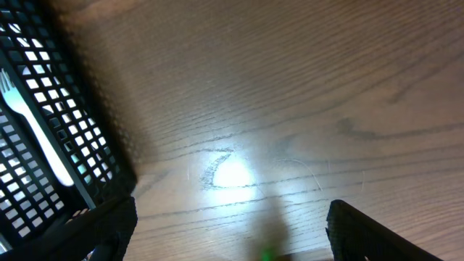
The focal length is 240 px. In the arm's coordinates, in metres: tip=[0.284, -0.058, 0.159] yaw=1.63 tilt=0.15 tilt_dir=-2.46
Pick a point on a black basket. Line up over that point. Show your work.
Black basket: pixel (39, 203)
Spot straight below the gripper: (244, 114)
Gap right in the image ≈ -0.241 m
Gap up in the image ≈ -0.108 m
Image right, in the arm's axes = (cos(yaw), sin(yaw)) = (cos(1.63), sin(1.63)) = (-0.059, 0.998)
Image up, in the arm's axes = (-sin(yaw), cos(yaw)) = (-0.998, -0.059)
Move = gap right × image right + gap up × image up = -0.241 × (-0.059, 0.998) + (-0.108) × (-0.998, -0.059) = (0.122, -0.234) m
Target = tip + move = (0.284, -0.058) + (0.122, -0.234) = (0.406, -0.292) m
Length of the move = √(0.122² + (-0.234)²) = 0.264 m
Lined up to begin with (within 0.02 m)? 0.264 ≥ 0.02, so no
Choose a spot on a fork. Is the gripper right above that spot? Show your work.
Fork: pixel (13, 98)
Spot straight below the gripper: (244, 114)
Gap right in the image ≈ -0.266 m
Gap up in the image ≈ 0.014 m
Image right, in the arm's axes = (cos(yaw), sin(yaw)) = (cos(1.63), sin(1.63)) = (-0.059, 0.998)
Image up, in the arm's axes = (-sin(yaw), cos(yaw)) = (-0.998, -0.059)
Move = gap right × image right + gap up × image up = -0.266 × (-0.059, 0.998) + 0.014 × (-0.998, -0.059) = (0.002, -0.266) m
Target = tip + move = (0.284, -0.058) + (0.002, -0.266) = (0.286, -0.324) m
Length of the move = √(0.002² + (-0.266)²) = 0.266 m
Lined up (within 0.02 m)? 0.266 ≥ 0.02, so no
